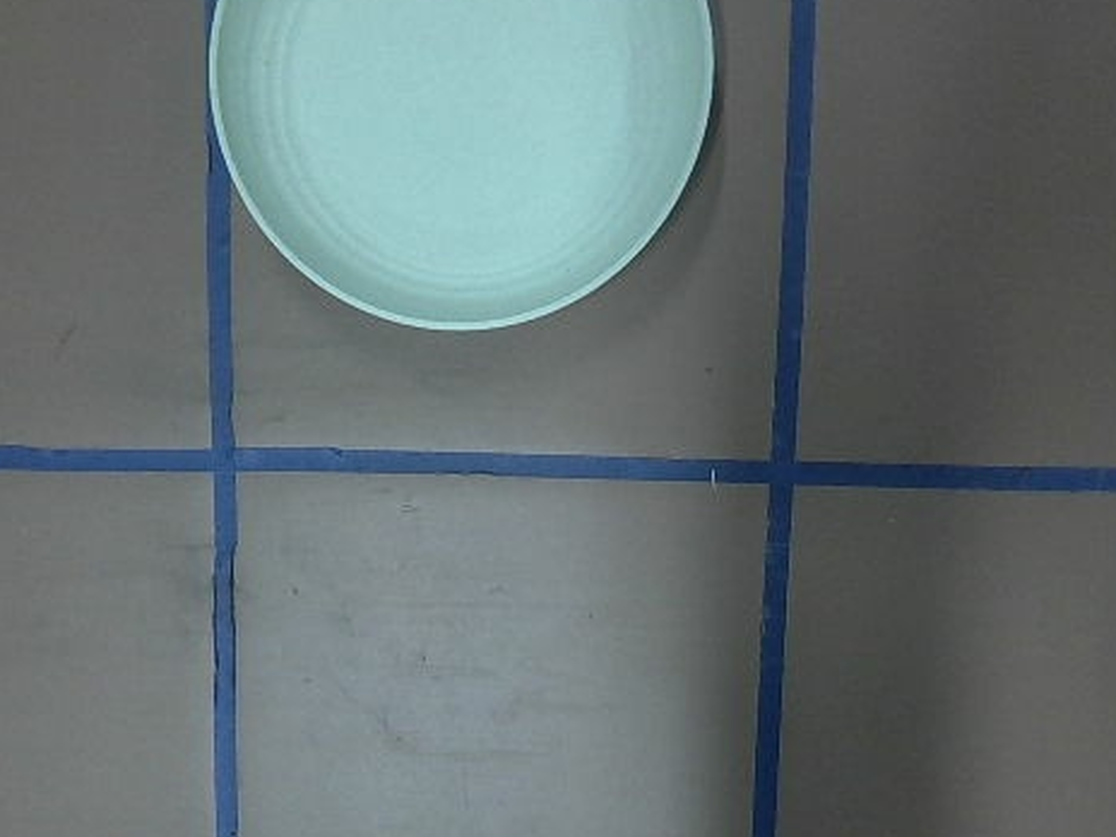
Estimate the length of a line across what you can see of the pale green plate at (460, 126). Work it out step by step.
True span ≈ 19.3 cm
Opposite edges: (220, 137), (701, 137)
Apparent span = 701 - 220 = 481 px
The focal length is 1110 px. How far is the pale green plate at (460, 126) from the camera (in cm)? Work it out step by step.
Depth = focal length × true span / apparent span = 1110 × 19.3 / 481 = 44.5 cm
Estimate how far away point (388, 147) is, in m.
0.464
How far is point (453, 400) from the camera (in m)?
0.478
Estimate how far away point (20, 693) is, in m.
0.510
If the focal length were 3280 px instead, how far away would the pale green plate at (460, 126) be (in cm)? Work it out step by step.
Depth = focal length × true span / apparent span = 3280 × 19.3 / 481 = 131.6 cm
